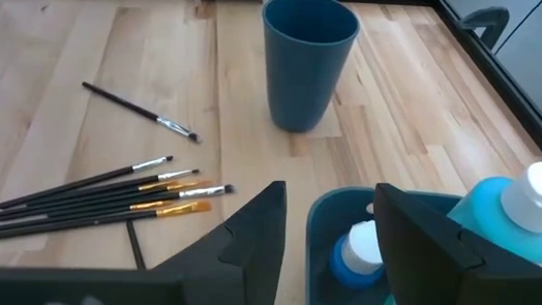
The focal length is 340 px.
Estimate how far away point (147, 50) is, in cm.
42.8
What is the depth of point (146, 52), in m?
0.425
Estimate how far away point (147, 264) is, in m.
0.266
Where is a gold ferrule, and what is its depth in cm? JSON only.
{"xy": [200, 206], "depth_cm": 30.1}
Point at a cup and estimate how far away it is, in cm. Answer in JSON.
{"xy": [310, 24], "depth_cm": 33.4}
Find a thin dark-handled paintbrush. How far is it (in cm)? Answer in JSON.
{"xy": [124, 171], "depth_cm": 31.1}
